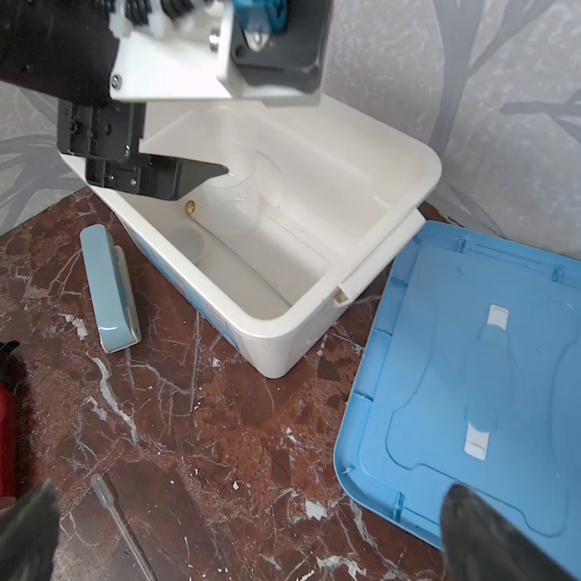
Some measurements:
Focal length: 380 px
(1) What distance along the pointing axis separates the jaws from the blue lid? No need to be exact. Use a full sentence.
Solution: In the gripper's forward direction, the gap from the tips to the blue lid measures 9 inches.
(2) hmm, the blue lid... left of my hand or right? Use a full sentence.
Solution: The blue lid is positioned to the gripper's right.
